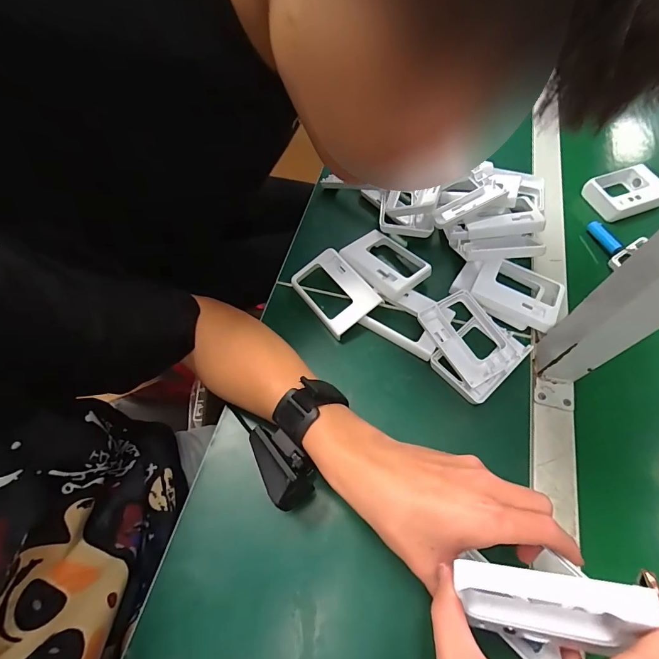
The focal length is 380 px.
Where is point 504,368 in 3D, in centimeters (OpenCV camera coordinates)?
(17.9, 3.9, 37.7)

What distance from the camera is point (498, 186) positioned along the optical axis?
46.3 centimetres

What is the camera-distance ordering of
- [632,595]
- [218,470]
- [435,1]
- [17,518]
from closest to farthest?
[435,1], [632,595], [17,518], [218,470]

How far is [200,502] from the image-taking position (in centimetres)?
34.1

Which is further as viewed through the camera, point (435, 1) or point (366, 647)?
point (366, 647)

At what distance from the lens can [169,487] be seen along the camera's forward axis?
444 mm

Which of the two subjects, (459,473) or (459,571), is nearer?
(459,571)

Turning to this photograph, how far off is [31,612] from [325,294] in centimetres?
35.4

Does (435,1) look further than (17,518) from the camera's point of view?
No

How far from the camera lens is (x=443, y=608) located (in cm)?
21.1

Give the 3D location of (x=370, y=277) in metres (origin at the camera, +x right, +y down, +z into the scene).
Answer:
(0.047, -0.058, 0.422)

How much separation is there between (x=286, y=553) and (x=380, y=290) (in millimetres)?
267

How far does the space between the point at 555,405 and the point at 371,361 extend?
0.624ft

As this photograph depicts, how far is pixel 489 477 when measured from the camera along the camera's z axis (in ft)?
0.796

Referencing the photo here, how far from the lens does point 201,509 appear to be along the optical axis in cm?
33.9

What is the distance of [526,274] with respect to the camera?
0.425 m

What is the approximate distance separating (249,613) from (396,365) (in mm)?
244

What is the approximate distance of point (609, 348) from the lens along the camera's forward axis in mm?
313

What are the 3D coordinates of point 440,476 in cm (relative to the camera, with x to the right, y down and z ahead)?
(7.3, 9.6, 24.6)

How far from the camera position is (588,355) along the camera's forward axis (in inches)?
12.97

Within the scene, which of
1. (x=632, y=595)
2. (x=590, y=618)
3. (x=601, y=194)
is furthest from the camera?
(x=601, y=194)

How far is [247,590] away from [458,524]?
192 millimetres
